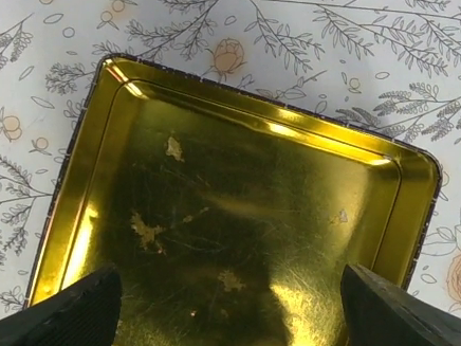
[request] Which direction and how far sideways to align the fingertips with the tray at (228, 194), in meters? Format: JSON Positive means right.
[reply] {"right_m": -0.003}
[request] Tell me the along-axis distance from the gripper's tips to the tray at (228, 194). [meters] Format: JSON
[reply] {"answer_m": 0.096}
